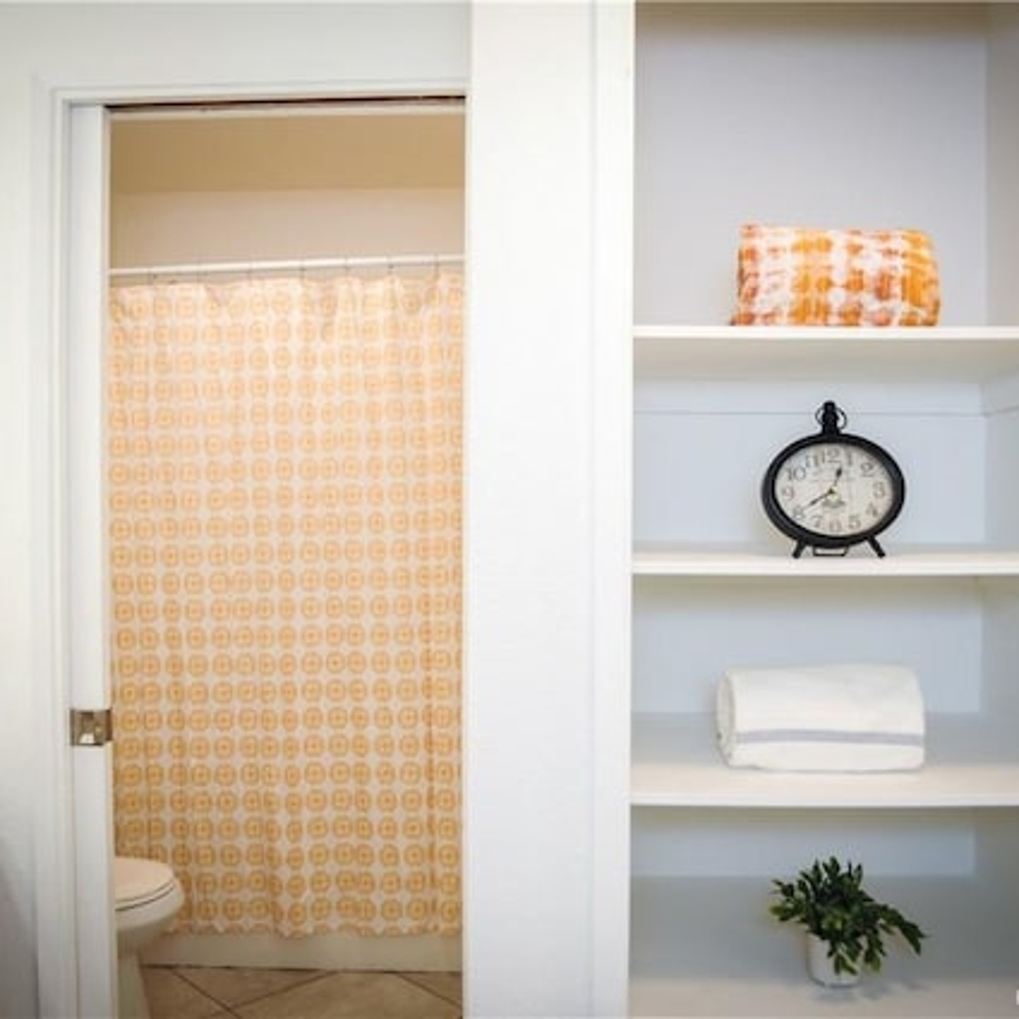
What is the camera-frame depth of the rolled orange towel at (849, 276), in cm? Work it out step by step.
Opposite edges: (736, 276), (940, 280)
True span across the line of sight ~ 32.0 cm
Apparent span = sqrt((940 - 736)**2 + (280 - 276)**2) = 204 px
Focal length ~ 980 px
Depth = focal length * true span / apparent span = 980 * 32.0 / 204 = 153.7 cm
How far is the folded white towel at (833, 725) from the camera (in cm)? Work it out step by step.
Opposite edges: (715, 717), (925, 717)
True span across the line of sight ~ 33.1 cm
Apparent span = 925 - 715 = 210 px
Depth = focal length * true span / apparent span = 980 * 33.1 / 210 = 154.5 cm
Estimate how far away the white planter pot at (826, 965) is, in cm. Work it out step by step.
Opposite edges: (805, 936), (855, 985)
True span across the line of sight ~ 11.4 cm
Apparent span = sqrt((855 - 805)**2 + (985 - 936)**2) = 70 px
Depth = focal length * true span / apparent span = 980 * 11.4 / 70 = 159.6 cm
